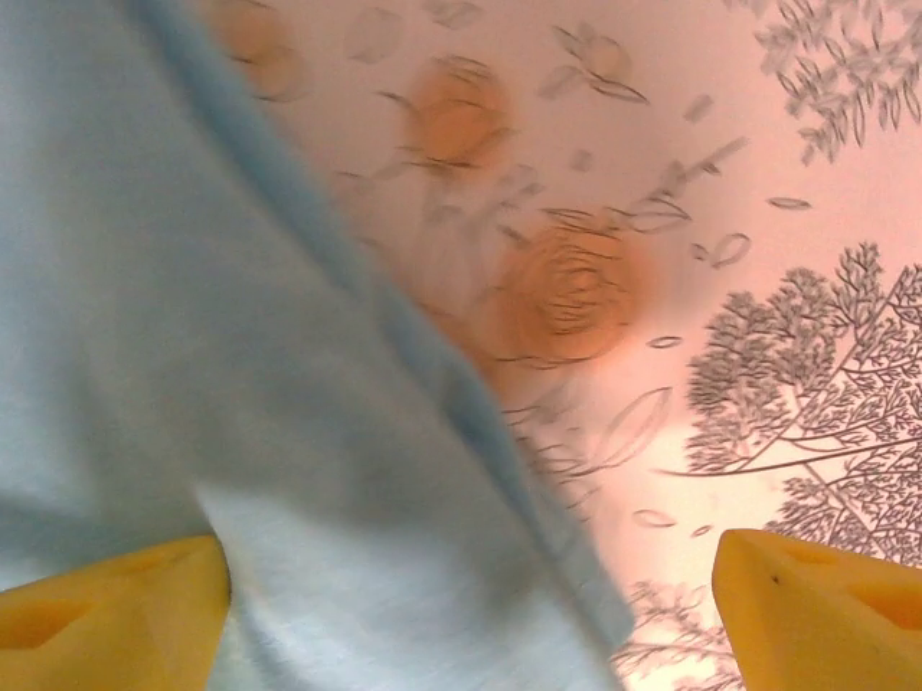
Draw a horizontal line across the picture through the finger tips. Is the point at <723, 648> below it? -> yes
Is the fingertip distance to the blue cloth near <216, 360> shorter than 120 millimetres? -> yes
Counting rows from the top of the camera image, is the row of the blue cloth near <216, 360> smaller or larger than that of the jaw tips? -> smaller
